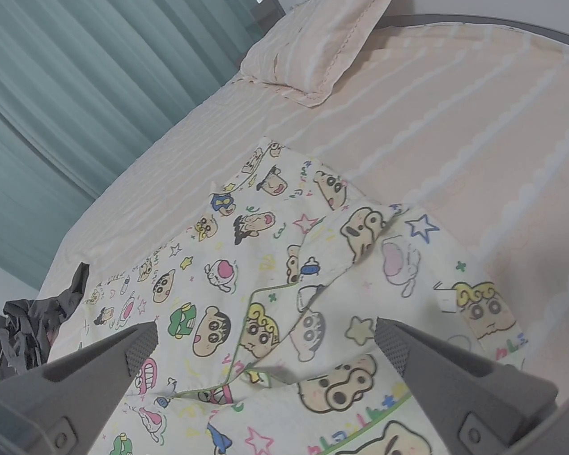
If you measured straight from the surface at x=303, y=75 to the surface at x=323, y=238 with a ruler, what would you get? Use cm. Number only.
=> 39.2
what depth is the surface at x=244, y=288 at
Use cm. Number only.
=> 24.3
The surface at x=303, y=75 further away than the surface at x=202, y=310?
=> yes
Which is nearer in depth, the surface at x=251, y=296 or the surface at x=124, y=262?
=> surface at x=251, y=296
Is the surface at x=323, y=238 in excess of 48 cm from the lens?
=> no
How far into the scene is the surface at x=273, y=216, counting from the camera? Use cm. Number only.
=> 28.6
